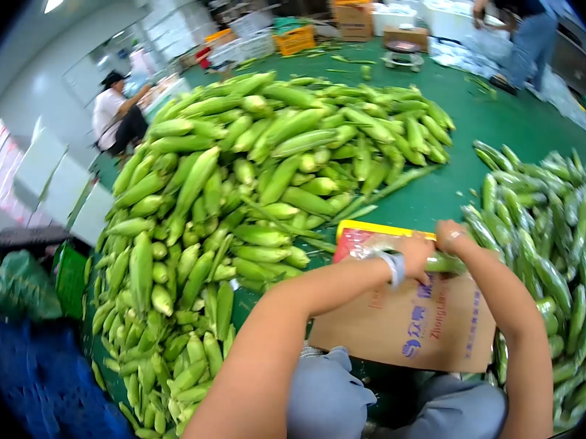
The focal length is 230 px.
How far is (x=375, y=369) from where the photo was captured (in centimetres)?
49.7

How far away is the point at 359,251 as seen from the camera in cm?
51.9

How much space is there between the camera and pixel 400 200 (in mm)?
753

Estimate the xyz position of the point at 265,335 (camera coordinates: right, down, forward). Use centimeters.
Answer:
(-3.0, 12.4, 21.6)

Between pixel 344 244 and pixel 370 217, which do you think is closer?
pixel 344 244

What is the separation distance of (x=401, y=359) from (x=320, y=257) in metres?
0.424

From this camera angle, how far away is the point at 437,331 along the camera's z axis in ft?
1.172

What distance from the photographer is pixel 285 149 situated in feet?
2.186

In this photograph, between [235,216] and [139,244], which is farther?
[235,216]

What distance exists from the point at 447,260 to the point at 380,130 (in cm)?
52.8

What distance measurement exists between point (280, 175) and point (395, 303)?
0.484 m

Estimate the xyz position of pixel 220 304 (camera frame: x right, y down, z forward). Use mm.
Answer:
(-246, 287, 695)

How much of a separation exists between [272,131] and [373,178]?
39.9cm

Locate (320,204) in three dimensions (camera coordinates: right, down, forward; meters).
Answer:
(0.090, -0.050, 0.752)

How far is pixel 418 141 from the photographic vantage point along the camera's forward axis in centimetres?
74.8

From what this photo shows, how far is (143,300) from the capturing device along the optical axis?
1.623 ft

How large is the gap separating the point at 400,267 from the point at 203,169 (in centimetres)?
55.3

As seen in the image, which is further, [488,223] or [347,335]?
[488,223]

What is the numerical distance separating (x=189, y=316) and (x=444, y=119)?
1.353 metres

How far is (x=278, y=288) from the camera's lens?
30.2cm

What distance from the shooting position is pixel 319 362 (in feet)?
0.717
